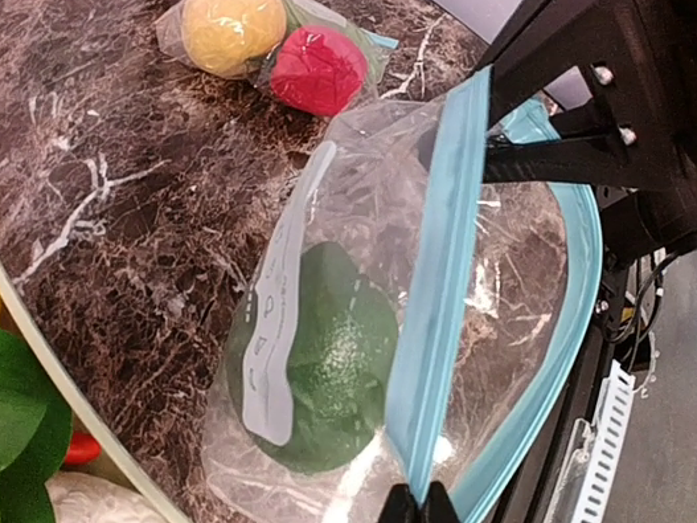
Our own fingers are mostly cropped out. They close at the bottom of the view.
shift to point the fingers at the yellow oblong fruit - 4.6 inches to the left, then 5.1 inches up.
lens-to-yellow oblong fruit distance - 9.9 inches.
